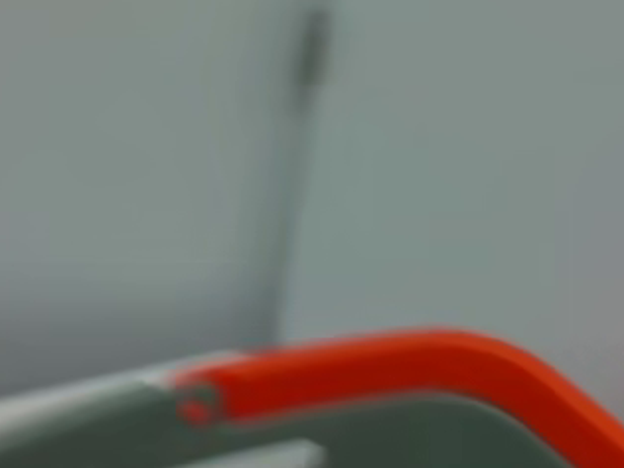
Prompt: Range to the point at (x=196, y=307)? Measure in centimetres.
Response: About 79.1 cm.

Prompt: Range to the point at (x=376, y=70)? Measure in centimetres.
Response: About 64.1 cm.

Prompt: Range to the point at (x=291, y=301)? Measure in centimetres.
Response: About 75.2 cm.

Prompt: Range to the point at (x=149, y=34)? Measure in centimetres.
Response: About 67.9 cm.

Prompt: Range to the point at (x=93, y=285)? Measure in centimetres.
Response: About 76.0 cm.

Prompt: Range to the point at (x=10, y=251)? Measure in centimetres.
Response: About 73.3 cm.

